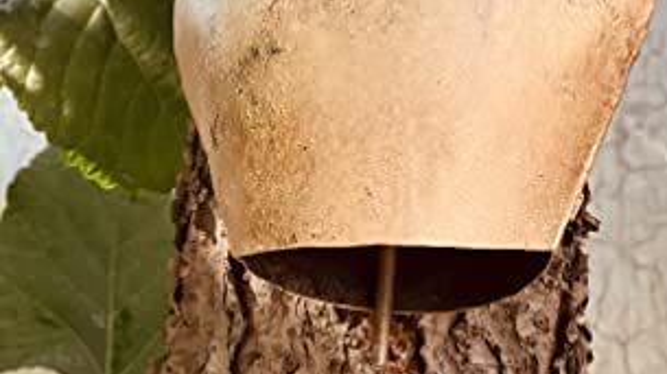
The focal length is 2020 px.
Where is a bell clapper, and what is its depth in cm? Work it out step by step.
Location: (383, 302)
Edge pixels: (379, 366), (388, 248)
Apparent size = √((388 − 379)² + (366 − 248)²) = 118 px
Physical size ≈ 4.5 cm
Distance from the camera = focal length × physical size / apparent size = 2020 × 4.5 / 118 = 77.0 cm
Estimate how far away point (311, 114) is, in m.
0.706
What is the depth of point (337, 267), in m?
0.787
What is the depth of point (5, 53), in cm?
118.9
